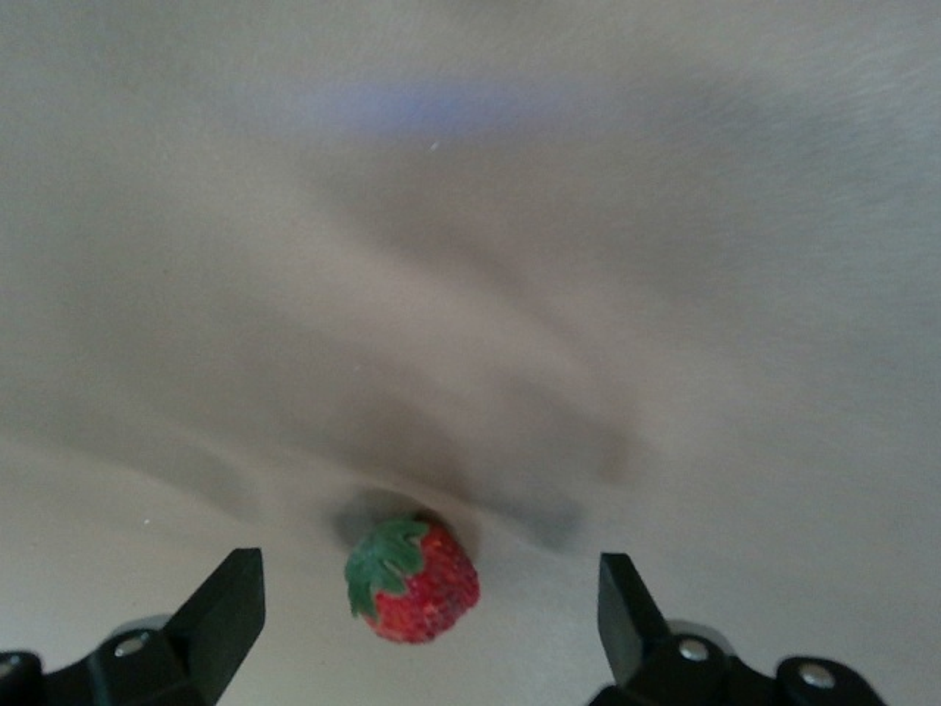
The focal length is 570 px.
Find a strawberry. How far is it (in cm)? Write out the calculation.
Position in the image: (409, 572)
Opposite edges: (367, 536), (450, 626)
Apparent size = √((450 − 367)² + (626 − 536)²) = 122 px
Actual size ≈ 3.2 cm
Distance from the camera = focal length × actual size / apparent size = 570 × 3.2 / 122 = 15.0 cm
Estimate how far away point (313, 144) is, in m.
0.12
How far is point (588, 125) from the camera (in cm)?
10.9
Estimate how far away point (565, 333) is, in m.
0.13
